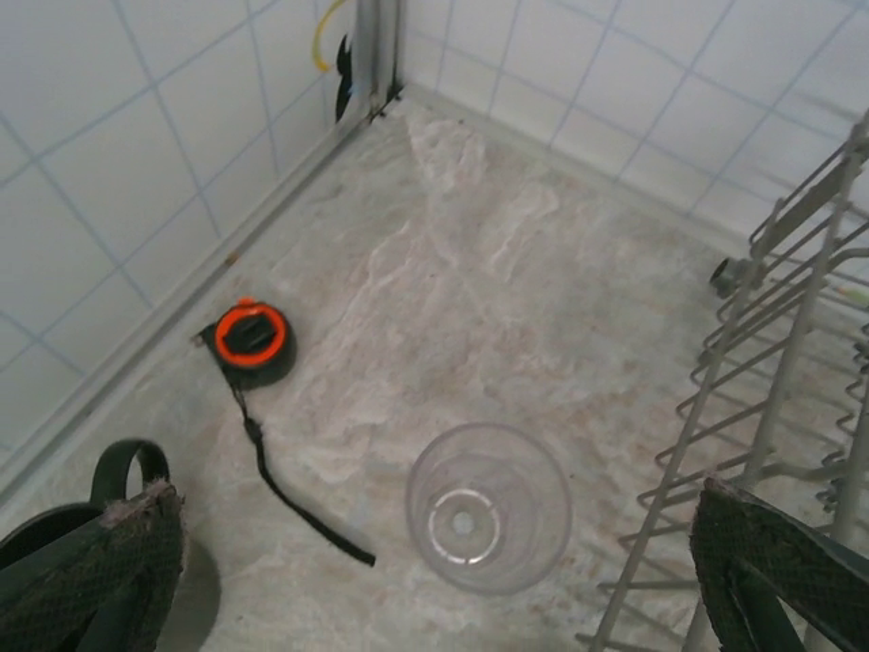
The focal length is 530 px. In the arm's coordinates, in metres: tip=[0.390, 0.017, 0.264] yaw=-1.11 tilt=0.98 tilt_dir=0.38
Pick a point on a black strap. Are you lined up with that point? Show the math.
Black strap: at (251, 427)
Going straight down, the gripper lands at: (386, 584)
Offset right in the picture: about -0.093 m
Offset up in the picture: about 0.094 m
Picture right, in the arm's axes = (cos(yaw), sin(yaw)) = (cos(-1.11), sin(-1.11)) = (0.445, -0.896)
Picture up, in the arm's axes = (-sin(yaw), cos(yaw)) = (0.896, 0.445)
Move = offset right * picture right + offset up * picture up = -0.093 * (0.445, -0.896) + 0.094 * (0.896, 0.445) = (0.043, 0.125) m
Goal = tip + move = (0.390, 0.017) + (0.043, 0.125) = (0.433, 0.142) m
Length of the move = sqrt(0.043^2 + 0.125^2) = 0.132 m
Lined up (within 0.02 m)? 0.132 >= 0.02, so no
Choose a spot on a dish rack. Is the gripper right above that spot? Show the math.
Dish rack: at (801, 413)
Going straight down, the gripper lands at: (386, 584)
Offset right in the picture: about 0.304 m
Offset up in the picture: about 0.115 m
Picture right, in the arm's axes = (cos(yaw), sin(yaw)) = (cos(-1.11), sin(-1.11)) = (0.445, -0.896)
Picture up, in the arm's axes = (-sin(yaw), cos(yaw)) = (0.896, 0.445)
Move = offset right * picture right + offset up * picture up = 0.304 * (0.445, -0.896) + 0.115 * (0.896, 0.445) = (0.238, -0.221) m
Goal = tip + move = (0.390, 0.017) + (0.238, -0.221) = (0.628, -0.204) m
Length of the move = sqrt(0.238^2 + (-0.221)^2) = 0.325 m
Lined up (within 0.02 m)? 0.325 >= 0.02, so no
